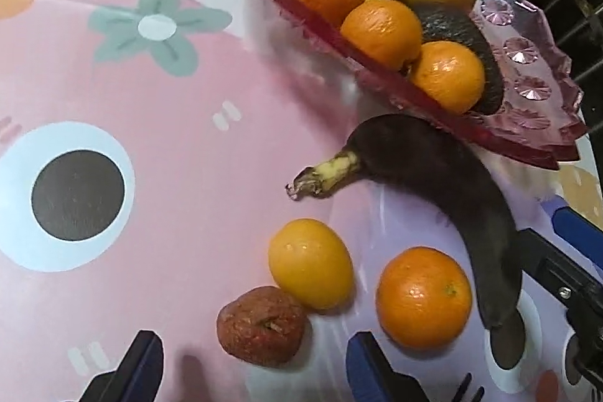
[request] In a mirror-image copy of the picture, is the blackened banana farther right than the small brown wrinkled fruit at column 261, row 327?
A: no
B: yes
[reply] A
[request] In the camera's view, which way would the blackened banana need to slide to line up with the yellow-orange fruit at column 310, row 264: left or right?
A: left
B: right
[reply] A
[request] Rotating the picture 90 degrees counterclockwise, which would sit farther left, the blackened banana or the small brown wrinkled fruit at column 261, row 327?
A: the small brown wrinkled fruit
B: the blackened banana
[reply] B
